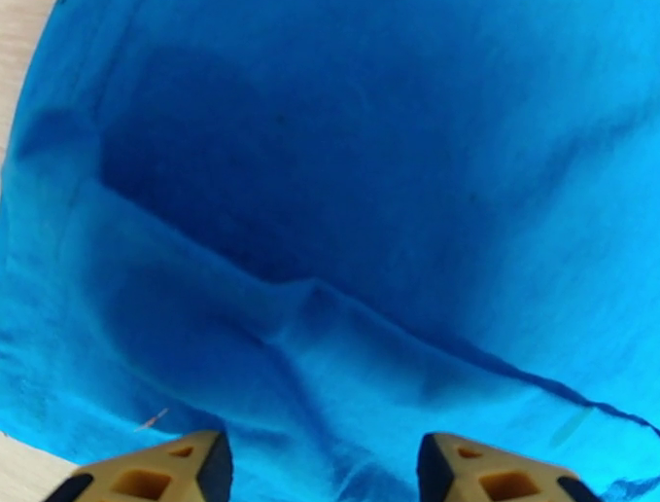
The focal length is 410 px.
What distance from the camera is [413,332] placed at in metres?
0.09

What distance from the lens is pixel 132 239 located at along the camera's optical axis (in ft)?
0.25

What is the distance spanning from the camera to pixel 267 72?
0.07 m

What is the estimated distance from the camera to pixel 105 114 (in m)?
0.07

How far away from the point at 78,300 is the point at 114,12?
0.06 meters

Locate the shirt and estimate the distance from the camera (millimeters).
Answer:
(335, 189), 80 millimeters

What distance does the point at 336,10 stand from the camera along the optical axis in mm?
68

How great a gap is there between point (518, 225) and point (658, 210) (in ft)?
0.20

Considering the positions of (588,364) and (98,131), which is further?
(588,364)

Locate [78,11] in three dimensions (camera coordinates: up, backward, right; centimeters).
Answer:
(4.9, -5.9, -5.1)

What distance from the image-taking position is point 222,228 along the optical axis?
7.9 cm

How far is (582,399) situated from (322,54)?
135 millimetres

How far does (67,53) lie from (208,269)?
0.06 meters

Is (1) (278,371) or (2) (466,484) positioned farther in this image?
(1) (278,371)

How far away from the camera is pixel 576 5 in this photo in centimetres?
7.0

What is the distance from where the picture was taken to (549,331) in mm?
100

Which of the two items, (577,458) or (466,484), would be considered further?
(577,458)

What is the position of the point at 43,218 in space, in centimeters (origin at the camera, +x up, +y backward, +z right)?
(0.7, -7.1, -6.2)
